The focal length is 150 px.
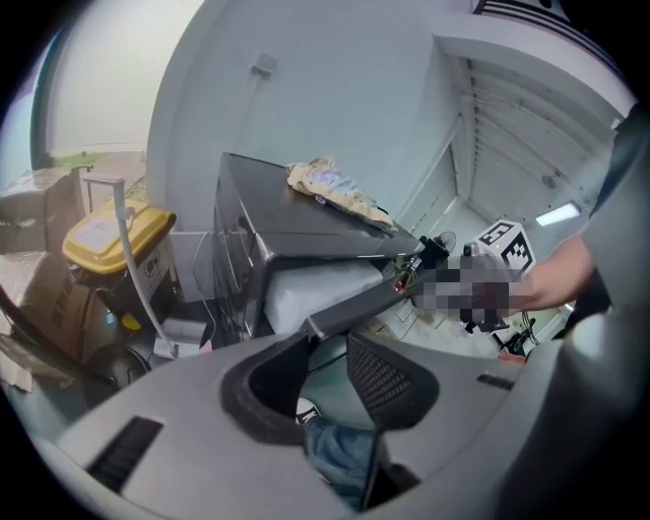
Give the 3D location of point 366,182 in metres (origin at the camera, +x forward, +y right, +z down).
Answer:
(1.151, 0.336, -0.631)

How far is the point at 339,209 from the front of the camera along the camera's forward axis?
31.2cm

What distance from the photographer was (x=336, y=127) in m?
0.703

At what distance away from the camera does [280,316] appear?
15.5cm

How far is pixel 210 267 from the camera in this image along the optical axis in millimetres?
661

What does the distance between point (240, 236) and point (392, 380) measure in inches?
7.49

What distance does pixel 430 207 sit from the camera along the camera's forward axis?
3.032 m

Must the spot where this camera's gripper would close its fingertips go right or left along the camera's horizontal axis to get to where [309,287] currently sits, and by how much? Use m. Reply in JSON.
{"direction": "left", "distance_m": 0.024}

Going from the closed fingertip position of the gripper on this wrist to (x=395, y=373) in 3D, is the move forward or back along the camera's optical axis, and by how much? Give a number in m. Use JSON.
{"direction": "back", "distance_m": 0.052}

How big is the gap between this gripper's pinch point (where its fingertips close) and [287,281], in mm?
66

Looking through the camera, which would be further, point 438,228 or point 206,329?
point 438,228

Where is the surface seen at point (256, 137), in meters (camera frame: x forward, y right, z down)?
(0.551, -0.311, -0.554)

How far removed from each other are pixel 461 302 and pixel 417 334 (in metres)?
2.251

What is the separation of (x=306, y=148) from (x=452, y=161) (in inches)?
125.93

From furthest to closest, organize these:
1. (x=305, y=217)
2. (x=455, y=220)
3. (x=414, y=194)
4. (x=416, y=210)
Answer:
1. (x=455, y=220)
2. (x=416, y=210)
3. (x=414, y=194)
4. (x=305, y=217)

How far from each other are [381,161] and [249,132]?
0.993 metres

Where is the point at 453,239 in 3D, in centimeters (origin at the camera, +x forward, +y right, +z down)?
(273.9, 279.4, -43.8)

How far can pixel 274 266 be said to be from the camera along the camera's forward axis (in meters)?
0.126

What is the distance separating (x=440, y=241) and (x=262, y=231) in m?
4.025

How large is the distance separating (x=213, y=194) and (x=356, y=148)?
901 millimetres

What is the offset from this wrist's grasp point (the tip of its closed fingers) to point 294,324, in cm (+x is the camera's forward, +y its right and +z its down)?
(3.9, -4.0, 1.4)

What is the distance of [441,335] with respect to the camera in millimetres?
2022

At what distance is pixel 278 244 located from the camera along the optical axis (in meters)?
0.133

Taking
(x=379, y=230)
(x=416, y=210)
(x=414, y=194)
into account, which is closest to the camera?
(x=379, y=230)

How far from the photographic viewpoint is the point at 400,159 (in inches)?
46.21

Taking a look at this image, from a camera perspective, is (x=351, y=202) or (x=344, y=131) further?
(x=344, y=131)

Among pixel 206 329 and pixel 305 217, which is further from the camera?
pixel 206 329
